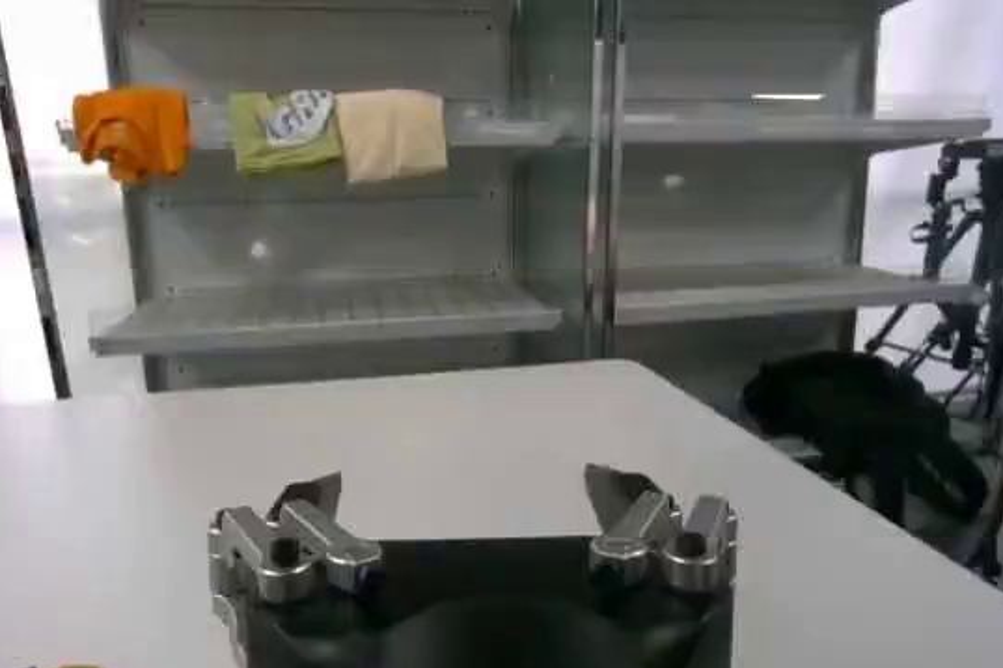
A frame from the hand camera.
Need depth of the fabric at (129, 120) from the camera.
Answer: Close to 104.0 cm.
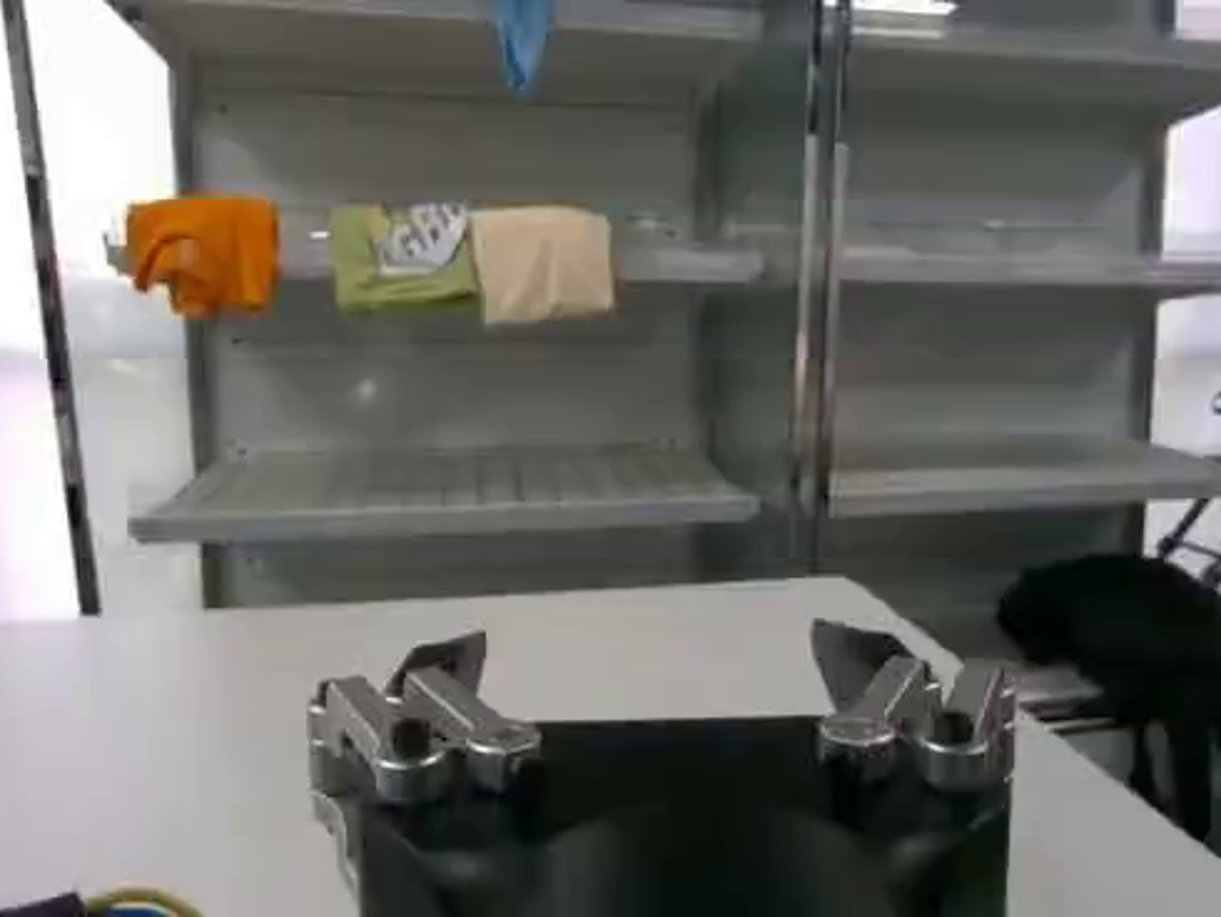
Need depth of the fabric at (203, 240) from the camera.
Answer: Close to 106.6 cm.
